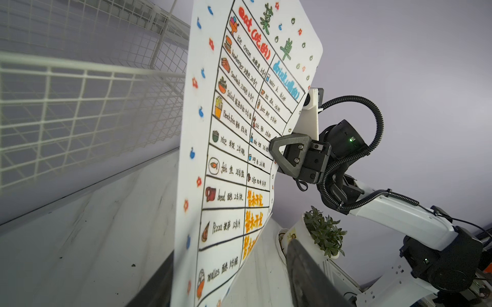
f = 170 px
To reach the sheet at (255, 49), the hand has to go right.
Judging by the wrist camera, the tool tip reaches alignment with the sheet at (255, 49) by moving up.
Along where the gripper points, the separation between its tips and the sheet at (255, 49) is 0.11 m.
